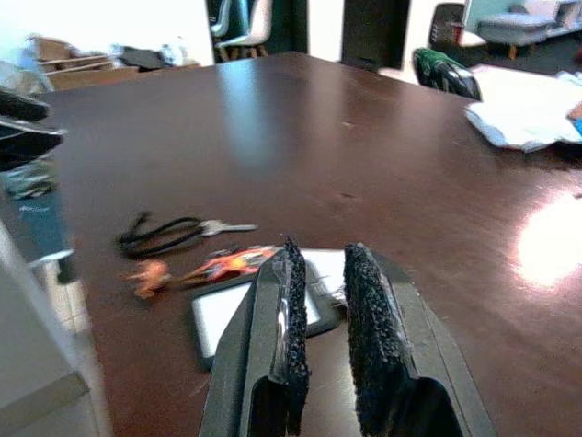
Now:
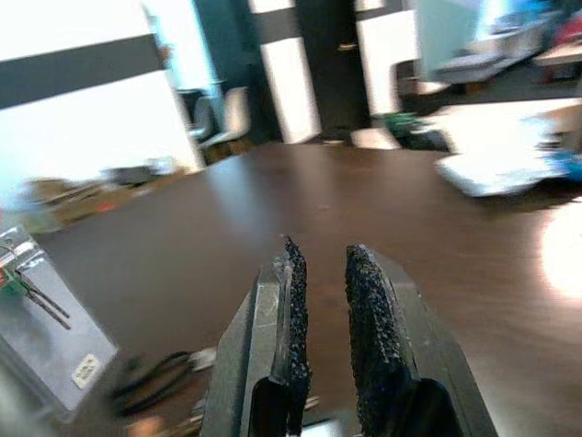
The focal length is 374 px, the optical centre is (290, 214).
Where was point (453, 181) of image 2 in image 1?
[476, 127]
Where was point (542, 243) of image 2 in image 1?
[546, 197]
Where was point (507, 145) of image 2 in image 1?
[541, 103]
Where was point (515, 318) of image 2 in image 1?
[505, 251]
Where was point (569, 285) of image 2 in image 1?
[561, 235]
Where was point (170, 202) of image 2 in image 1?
[186, 89]
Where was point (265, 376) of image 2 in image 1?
on the gripper
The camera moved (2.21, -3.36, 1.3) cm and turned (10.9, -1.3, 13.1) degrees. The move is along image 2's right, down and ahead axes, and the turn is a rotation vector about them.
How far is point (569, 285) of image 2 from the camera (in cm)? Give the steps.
Same point in image 1: (561, 235)
Lens distortion: small
Corrected for the turn = (561, 235) rotated by (-10.9, 1.3, -13.1) degrees = (584, 242)
Parallax in y = 242 − 285 = -43 px
Pixels from centre = 242 − 214 = 28 px
Depth = (focal length × move down − pixels from centre × move ahead) ÷ parallax = (374 × (-3.36) − 28 × 1.3) ÷ (-43) = (-1256.64 − 36.4) ÷ (-43) = -1293.04 ÷ (-43) = 30.1 cm
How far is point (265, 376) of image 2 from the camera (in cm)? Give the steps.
Same point in image 1: it moves with the camera, so can't triangulate
Depth ≈ 6.6 cm
